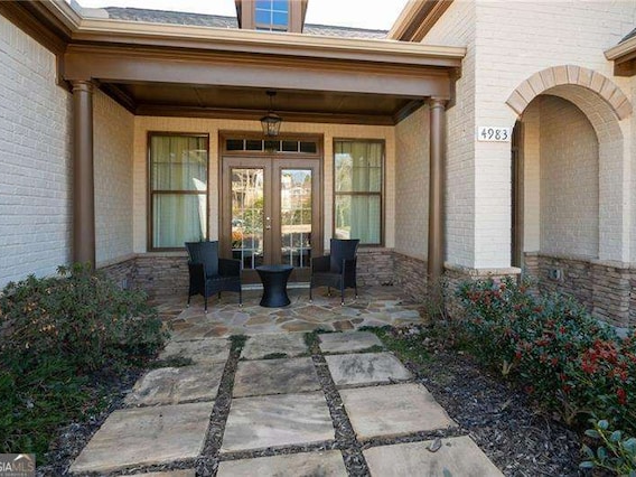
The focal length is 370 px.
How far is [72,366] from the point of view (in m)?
2.84

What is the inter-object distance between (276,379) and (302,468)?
1.08m

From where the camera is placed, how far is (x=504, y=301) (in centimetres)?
293

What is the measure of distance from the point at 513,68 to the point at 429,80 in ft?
2.96

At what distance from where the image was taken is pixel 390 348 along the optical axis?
3541 millimetres

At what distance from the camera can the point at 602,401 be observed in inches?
69.6

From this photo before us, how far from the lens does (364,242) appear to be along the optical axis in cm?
674

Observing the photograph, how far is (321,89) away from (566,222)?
3.81 metres

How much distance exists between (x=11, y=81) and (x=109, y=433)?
2952mm

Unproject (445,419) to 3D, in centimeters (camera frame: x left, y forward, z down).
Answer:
(-80, 231, 113)

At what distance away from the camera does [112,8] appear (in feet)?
21.0

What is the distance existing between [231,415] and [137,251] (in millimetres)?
4476

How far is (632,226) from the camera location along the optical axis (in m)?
4.19

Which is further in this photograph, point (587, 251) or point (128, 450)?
point (587, 251)

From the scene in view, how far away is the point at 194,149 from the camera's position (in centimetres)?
630

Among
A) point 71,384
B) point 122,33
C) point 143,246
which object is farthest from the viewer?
point 143,246

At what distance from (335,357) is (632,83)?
176 inches

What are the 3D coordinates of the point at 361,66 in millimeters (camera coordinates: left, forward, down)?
(-503, 4305, -1998)

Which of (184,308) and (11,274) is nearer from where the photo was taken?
(11,274)

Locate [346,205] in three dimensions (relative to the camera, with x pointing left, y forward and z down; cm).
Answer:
(-52, 667, -59)

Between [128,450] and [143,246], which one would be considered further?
[143,246]

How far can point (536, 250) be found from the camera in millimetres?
5605

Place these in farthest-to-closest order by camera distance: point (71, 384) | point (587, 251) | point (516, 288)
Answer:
point (587, 251)
point (516, 288)
point (71, 384)
